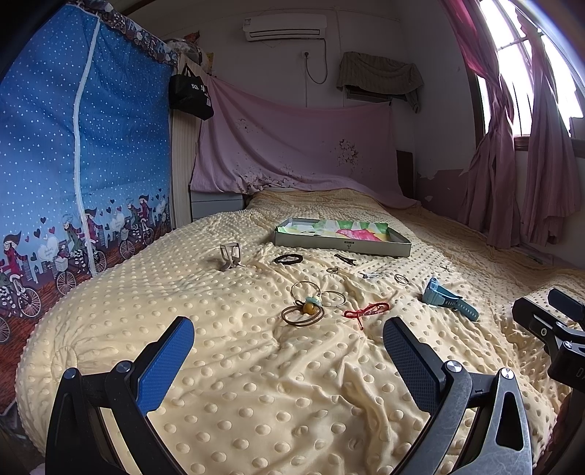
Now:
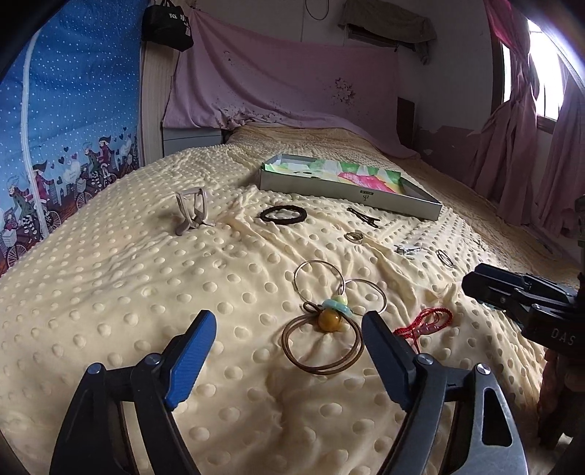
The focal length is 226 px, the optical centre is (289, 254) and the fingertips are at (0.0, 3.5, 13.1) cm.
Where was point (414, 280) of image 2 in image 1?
[367, 289]
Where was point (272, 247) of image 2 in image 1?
[279, 275]
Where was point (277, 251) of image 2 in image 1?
[282, 277]
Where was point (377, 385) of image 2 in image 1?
[327, 329]
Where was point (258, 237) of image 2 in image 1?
[272, 270]
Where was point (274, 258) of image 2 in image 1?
[280, 280]
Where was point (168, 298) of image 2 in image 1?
[223, 295]
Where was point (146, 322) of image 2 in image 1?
[212, 303]
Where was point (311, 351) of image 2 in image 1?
[296, 319]
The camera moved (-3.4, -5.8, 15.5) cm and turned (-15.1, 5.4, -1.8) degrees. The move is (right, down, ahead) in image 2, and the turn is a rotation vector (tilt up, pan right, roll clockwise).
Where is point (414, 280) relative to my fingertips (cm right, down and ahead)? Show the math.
Match in image 1: (367, 289)
Lens distortion: too large to triangulate
Depth ≈ 19.9 cm
Right of the camera ≈ 12.5 cm
Down from the camera ≈ 2.5 cm
Offset = (right, down, depth) - fingertips = (12.5, 2.5, 19.9) - (0.0, 3.5, 13.1) = (12.5, -1.0, 6.8) cm
Would closing now pinch that exact spot? no
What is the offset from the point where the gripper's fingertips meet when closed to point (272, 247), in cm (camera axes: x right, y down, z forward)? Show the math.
Match in image 1: (279, 275)
Lens distortion: small
With the camera's turn undone = (279, 275) rotated by (15.1, -5.4, 1.8) degrees = (257, 214)
Shift in y = 214 - 247 = -33 px
Pixels from centre = 214 - 254 = -40 px
Depth = (focal length · move down - pixels from centre · move ahead) / shift = (226 · (-5.8) - (-40) · 15.5) / (-33) = (-1310.8 - (-620)) / (-33) = -690.8 / (-33) = 20.9 cm
Right of the camera = (x - centre x) · depth / focal length = (272 - 289) · 20.9 / 226 = -1.6 cm
Down from the camera = (y - centre y) · depth / focal length = (247 - 254) · 20.9 / 226 = -0.6 cm
Offset = (right, down, depth) - fingertips = (-1.6, -0.6, 20.9) - (0.0, 3.5, 13.1) = (-1.6, -4.1, 7.8) cm
Would closing now pinch that exact spot? no
